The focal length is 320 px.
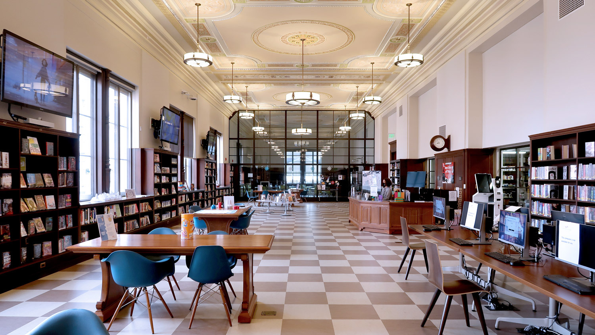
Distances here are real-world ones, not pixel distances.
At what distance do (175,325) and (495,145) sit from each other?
772 cm

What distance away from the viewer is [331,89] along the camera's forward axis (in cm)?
1475

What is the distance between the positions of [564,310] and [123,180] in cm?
869

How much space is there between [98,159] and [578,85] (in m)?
8.91

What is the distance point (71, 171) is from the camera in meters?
5.45

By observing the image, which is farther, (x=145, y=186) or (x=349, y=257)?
(x=145, y=186)

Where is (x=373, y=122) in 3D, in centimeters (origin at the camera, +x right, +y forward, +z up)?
(453, 1895, 267)

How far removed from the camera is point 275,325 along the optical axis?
3.38 m

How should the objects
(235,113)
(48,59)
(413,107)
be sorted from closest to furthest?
(48,59) < (413,107) < (235,113)

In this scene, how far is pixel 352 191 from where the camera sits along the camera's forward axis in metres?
11.8

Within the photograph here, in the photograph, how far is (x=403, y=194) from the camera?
9.41 metres

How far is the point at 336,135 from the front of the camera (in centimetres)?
1911

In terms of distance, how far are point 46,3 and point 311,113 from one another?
1486 cm

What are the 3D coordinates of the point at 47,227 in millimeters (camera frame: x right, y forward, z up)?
(-3852, 4914, -918)

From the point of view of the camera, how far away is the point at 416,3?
23.5 ft

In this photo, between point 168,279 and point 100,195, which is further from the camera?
point 100,195

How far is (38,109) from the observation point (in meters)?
4.82

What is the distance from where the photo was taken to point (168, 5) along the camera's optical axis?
7270 mm

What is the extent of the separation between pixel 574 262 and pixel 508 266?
0.52 metres

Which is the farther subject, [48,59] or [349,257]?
[349,257]

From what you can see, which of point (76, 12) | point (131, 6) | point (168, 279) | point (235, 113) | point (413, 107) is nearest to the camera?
point (168, 279)

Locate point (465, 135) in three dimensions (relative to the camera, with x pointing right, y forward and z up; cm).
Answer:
(433, 825, 82)

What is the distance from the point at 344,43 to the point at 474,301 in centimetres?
812
